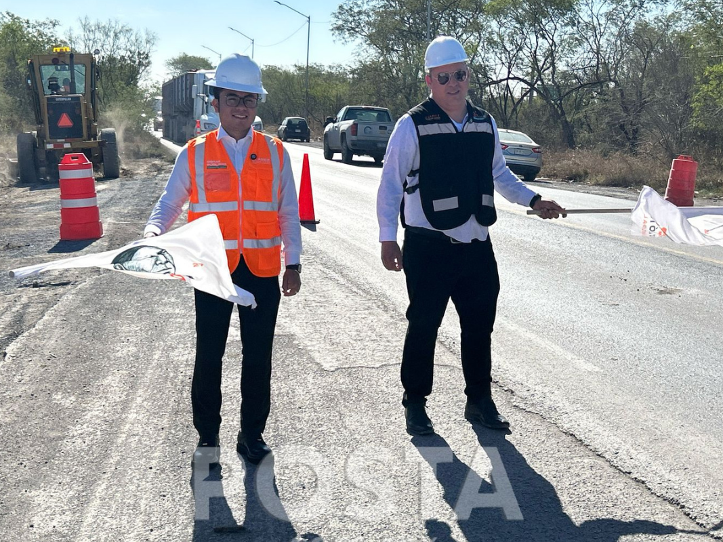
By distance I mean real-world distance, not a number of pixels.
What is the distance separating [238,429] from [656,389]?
248cm

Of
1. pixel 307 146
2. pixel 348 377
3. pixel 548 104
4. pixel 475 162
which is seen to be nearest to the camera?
pixel 475 162

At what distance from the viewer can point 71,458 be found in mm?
4197

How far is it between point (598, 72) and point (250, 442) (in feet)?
110

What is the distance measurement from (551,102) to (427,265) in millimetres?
33607

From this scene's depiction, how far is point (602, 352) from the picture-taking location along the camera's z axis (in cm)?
609

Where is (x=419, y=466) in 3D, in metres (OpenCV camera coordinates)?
(0.27, 0.91, 4.11)

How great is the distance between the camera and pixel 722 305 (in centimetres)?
754

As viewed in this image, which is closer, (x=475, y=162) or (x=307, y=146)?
(x=475, y=162)

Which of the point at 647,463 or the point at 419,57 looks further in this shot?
the point at 419,57

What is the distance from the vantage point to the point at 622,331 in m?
6.68

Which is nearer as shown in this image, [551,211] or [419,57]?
[551,211]

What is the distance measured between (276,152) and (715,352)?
3617 mm

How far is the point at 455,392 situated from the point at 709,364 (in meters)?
1.81

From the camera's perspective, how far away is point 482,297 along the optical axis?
15.2ft

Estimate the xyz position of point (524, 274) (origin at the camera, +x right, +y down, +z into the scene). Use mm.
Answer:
(1680, 39, 9132)

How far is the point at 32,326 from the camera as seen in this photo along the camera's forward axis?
22.3 ft

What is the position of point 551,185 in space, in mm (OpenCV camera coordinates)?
(4584, -2048, 21285)

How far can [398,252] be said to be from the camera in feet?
14.9

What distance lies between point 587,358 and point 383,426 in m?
1.91

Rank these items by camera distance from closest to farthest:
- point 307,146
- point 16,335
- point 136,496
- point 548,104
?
1. point 136,496
2. point 16,335
3. point 548,104
4. point 307,146

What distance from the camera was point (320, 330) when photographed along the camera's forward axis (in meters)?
6.73

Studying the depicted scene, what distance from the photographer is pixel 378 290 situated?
821 centimetres
